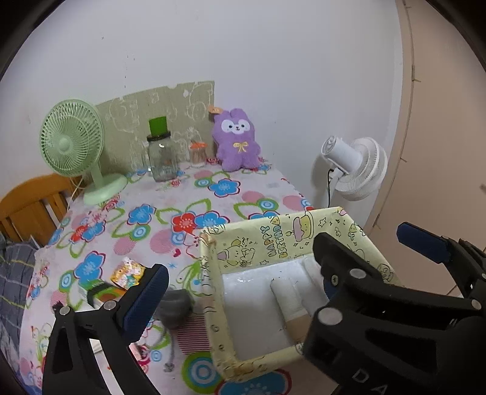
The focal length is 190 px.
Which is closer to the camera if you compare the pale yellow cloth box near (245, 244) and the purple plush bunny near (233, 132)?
the pale yellow cloth box

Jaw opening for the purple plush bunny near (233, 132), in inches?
4.6 in

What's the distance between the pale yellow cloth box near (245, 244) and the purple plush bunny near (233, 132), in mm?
414 mm

